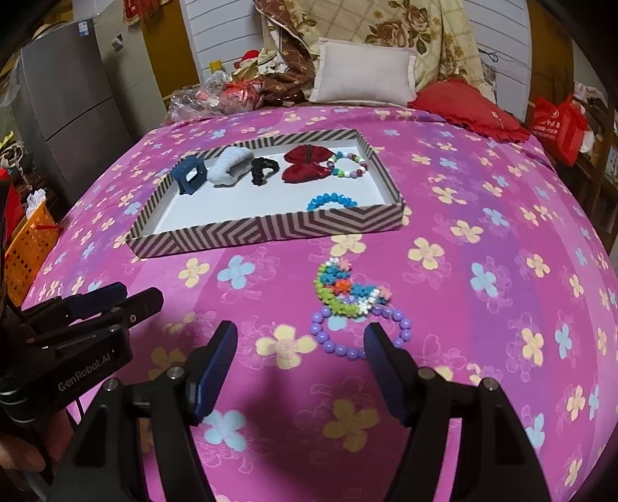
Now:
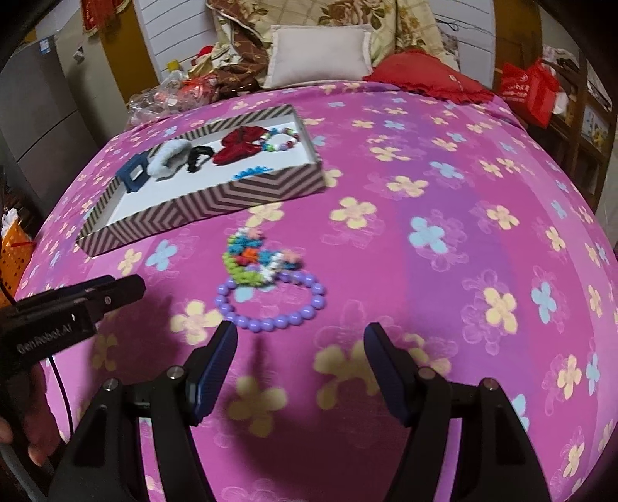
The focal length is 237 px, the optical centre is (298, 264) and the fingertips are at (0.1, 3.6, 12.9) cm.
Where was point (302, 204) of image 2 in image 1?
[382, 240]
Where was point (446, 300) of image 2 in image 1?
[496, 337]
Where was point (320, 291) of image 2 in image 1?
[408, 326]
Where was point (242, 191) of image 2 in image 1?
[330, 220]
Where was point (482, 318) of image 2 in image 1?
[520, 353]
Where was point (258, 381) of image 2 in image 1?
[353, 403]
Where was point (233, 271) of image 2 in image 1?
[331, 302]
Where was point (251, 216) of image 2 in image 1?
[334, 244]
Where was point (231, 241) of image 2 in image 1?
[322, 270]
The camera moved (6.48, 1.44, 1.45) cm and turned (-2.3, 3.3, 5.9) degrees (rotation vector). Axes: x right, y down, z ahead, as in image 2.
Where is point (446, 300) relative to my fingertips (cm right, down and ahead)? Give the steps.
Match in image 1: (496, 337)
Lens distortion: too large to triangulate
Depth by eye: about 14.2 cm
Right of the camera: about 10.4 cm
Down from the camera: about 2.6 cm
Offset = (right, down, depth) - fingertips = (10.4, 2.6, 14.2) - (0.1, 3.6, 12.9) = (10.3, -1.0, 1.3) cm
Would the fingertips close on that exact spot? no
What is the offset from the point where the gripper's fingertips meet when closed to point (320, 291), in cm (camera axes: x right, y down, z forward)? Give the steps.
Match in image 1: (408, 326)
Lens distortion: too large to triangulate
Depth by eye: about 15.7 cm
Right of the camera = (x - centre x) * depth / focal length = (320 - 298) * 15.7 / 237 = 1.5 cm
Down from the camera = (y - centre y) * depth / focal length = (291 - 264) * 15.7 / 237 = 1.8 cm
Offset = (right, down, depth) - fingertips = (1.5, 1.8, 15.7) - (0.1, 3.6, 12.9) = (1.4, -1.8, 2.8) cm
Would the fingertips close on that exact spot? no
